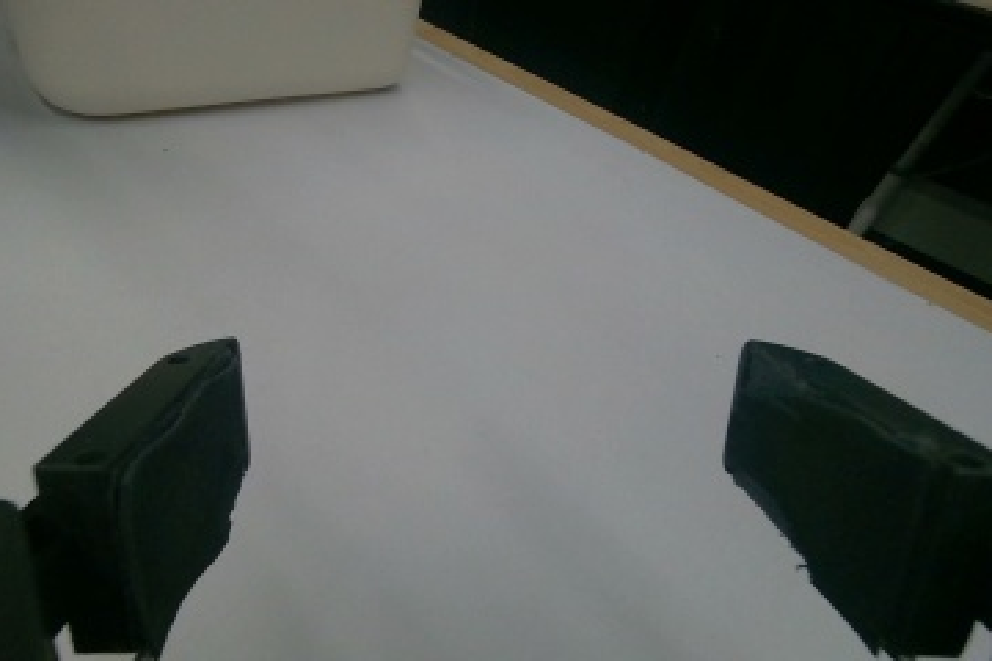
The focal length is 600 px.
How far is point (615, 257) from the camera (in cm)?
31.7
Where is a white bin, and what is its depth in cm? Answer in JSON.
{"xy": [119, 56], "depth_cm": 31.3}
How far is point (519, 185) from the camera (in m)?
0.360
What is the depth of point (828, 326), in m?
0.304
